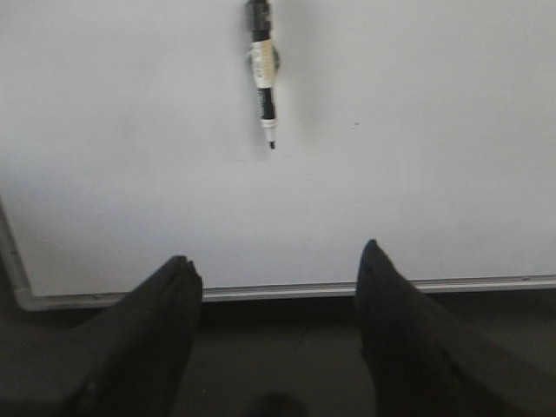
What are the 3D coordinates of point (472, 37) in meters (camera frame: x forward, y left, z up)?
(0.382, -0.172, 0.135)

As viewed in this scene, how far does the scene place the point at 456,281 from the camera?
48.5 cm

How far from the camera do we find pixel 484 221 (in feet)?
1.491

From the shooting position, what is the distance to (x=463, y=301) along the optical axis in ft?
1.675

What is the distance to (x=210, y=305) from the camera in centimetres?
50.8

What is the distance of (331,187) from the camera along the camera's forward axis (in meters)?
0.435

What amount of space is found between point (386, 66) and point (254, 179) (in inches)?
6.45

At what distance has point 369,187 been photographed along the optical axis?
436 millimetres

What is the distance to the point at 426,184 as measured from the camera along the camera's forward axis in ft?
1.432

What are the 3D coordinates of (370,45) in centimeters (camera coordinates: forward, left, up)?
(38.3, -8.2, 12.8)

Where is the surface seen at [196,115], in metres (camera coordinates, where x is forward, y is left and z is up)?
(0.403, 0.077, 0.069)

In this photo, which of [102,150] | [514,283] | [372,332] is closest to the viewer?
[372,332]

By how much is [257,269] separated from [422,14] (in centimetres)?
30.0

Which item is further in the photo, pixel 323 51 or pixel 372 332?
pixel 323 51

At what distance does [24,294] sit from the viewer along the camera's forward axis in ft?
1.565

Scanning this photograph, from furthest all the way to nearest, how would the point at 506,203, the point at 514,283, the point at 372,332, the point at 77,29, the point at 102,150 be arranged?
the point at 514,283, the point at 506,203, the point at 102,150, the point at 77,29, the point at 372,332

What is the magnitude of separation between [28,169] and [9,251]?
10.0cm

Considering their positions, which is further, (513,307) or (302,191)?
(513,307)

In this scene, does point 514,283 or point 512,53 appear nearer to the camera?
point 512,53

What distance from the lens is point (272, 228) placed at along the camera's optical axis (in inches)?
17.80

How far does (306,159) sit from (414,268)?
180 millimetres

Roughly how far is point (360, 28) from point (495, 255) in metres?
0.288

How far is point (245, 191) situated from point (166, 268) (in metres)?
0.327
